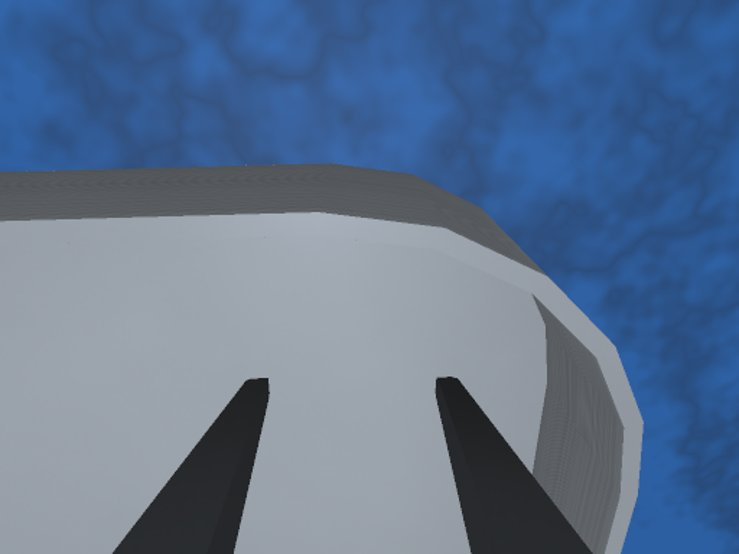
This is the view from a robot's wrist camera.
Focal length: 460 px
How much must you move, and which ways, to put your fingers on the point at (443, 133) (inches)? The move is 0.7 in right, 2.0 in up and 0.3 in forward.
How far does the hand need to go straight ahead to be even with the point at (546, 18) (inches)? 0.3 in ahead.
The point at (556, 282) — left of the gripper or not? No
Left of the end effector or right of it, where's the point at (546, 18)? Right, judging by the image.
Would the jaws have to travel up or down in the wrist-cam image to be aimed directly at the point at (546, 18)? Up, in the image.
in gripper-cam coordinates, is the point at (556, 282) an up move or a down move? Go up to aim at the point at (556, 282).
